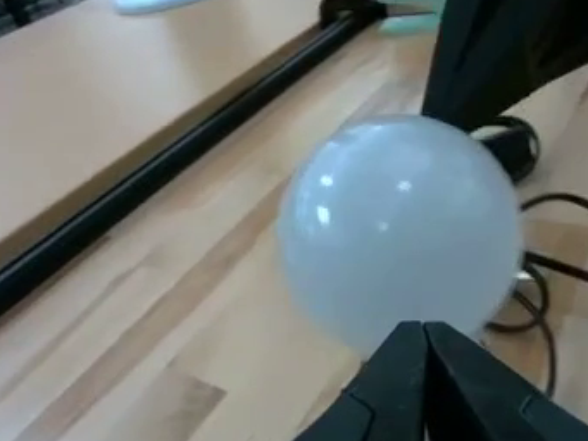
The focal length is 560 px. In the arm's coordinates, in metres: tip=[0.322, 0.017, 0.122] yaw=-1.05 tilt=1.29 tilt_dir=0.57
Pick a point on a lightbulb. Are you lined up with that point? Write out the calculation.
Lightbulb: pixel (399, 214)
Spot straight below the gripper: below the image
Gap right in the image ≈ -0.002 m
Gap up in the image ≈ 0.015 m
Image right, in the arm's axes = (cos(yaw), sin(yaw)) = (cos(-1.05), sin(-1.05)) = (0.498, -0.867)
Image up, in the arm's axes = (-sin(yaw), cos(yaw)) = (0.867, 0.498)
Move = gap right × image right + gap up × image up = -0.002 × (0.498, -0.867) + 0.015 × (0.867, 0.498) = (0.012, 0.009) m
Goal = tip + move = (0.322, 0.017) + (0.012, 0.009) = (0.334, 0.026) m
Distance to move = √(0.012² + 0.009²) = 0.015 m
Lined up (within 0.02 m)? 0.015 < 0.02, so yes
